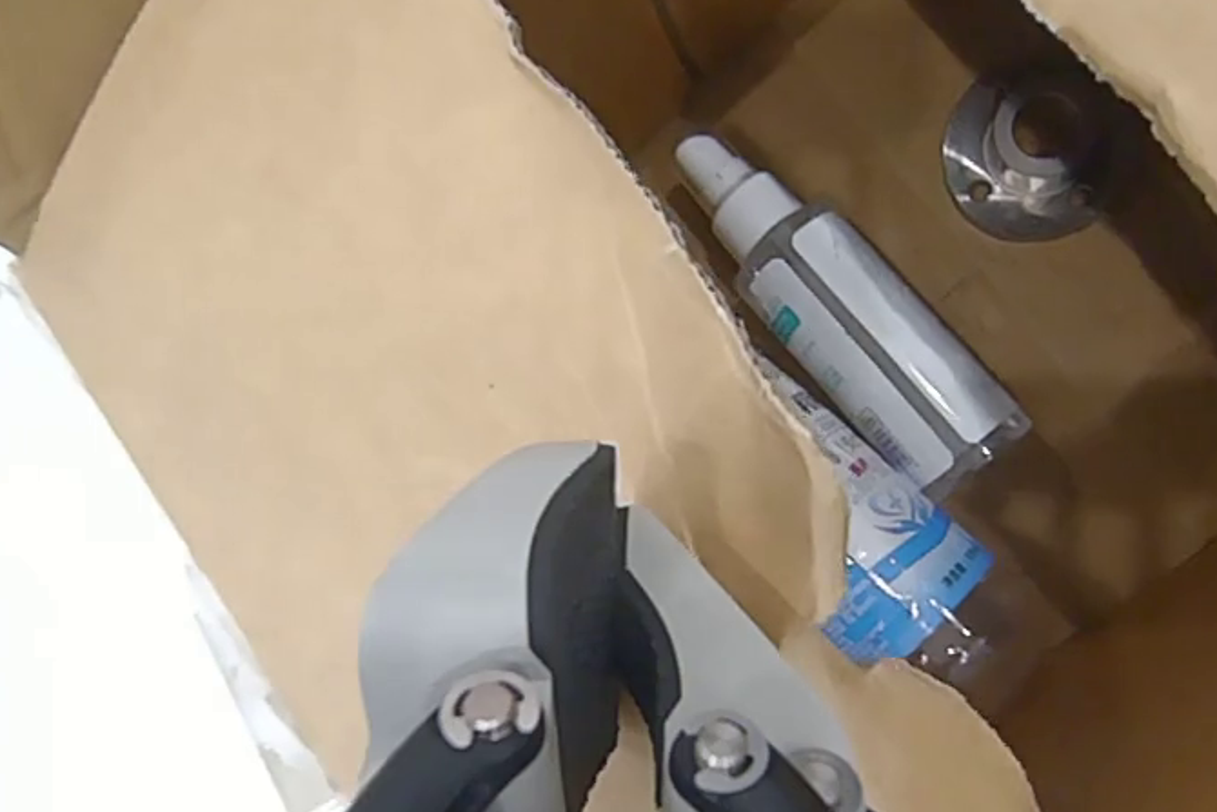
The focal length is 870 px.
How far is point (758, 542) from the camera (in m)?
0.136
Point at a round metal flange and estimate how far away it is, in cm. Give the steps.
Position in the image: (1018, 162)
Opposite edges: (1023, 75), (1023, 242)
Apparent span = 242 − 75 = 167 px
Real span ≈ 5.2 cm
Depth = focal length × real span / apparent span = 870 × 5.2 / 167 = 27.1 cm
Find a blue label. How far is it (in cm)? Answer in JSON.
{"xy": [910, 587], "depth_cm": 22.6}
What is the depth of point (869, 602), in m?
0.228
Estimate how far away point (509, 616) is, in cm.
9.7
